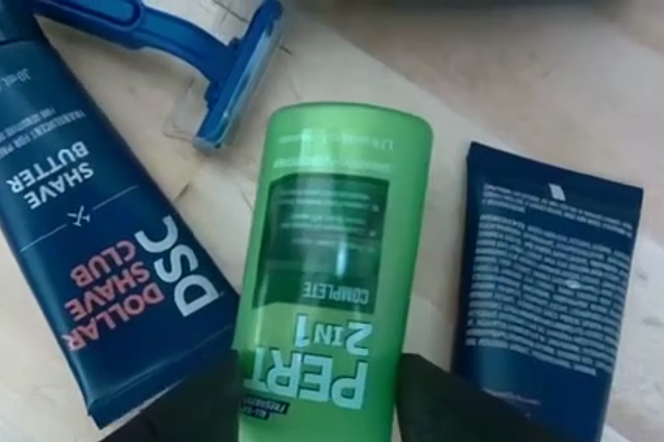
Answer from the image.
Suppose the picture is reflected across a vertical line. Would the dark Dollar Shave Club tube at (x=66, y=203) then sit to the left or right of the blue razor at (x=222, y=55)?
right
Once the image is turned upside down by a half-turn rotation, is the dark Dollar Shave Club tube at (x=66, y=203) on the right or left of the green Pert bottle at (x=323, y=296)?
right
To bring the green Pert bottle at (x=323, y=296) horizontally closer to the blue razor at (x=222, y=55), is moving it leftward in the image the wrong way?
no
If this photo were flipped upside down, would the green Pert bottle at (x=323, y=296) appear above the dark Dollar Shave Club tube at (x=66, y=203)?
yes
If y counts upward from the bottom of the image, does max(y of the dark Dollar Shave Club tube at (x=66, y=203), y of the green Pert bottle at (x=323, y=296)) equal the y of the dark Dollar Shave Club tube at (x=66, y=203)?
yes
